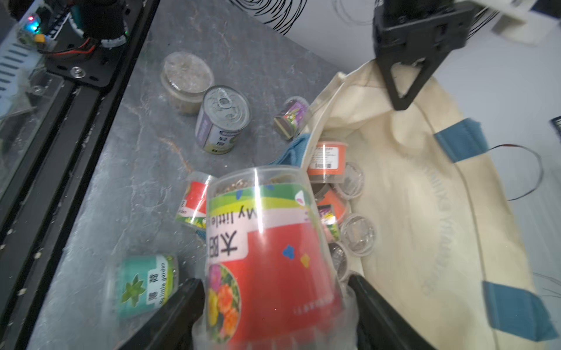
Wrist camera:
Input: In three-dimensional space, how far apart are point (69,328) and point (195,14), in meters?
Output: 0.534
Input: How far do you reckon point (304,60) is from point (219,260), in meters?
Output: 0.610
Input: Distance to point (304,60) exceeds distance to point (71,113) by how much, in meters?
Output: 0.299
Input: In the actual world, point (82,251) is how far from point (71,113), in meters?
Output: 0.176
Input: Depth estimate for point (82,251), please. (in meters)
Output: 0.237
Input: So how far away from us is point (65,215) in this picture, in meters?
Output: 0.239
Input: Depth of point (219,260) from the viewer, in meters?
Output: 0.074
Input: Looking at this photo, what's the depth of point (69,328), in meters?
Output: 0.214
